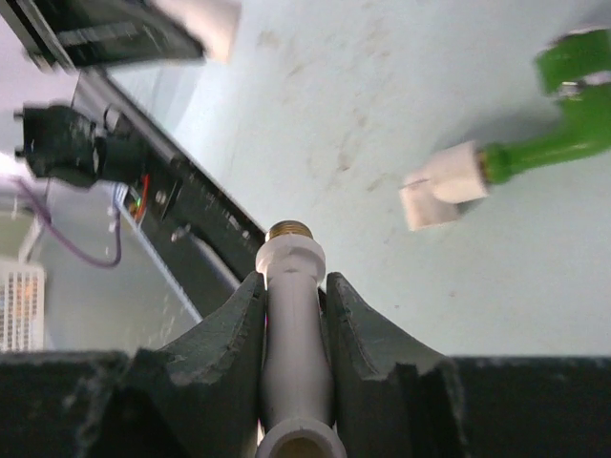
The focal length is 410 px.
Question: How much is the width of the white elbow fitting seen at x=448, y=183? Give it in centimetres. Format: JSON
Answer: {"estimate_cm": 5}

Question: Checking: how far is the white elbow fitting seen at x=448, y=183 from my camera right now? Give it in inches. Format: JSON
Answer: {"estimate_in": 10}

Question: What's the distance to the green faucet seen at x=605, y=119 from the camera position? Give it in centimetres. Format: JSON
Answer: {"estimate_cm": 22}

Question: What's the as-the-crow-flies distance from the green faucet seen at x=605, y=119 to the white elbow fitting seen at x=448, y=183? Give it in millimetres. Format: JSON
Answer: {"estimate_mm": 87}

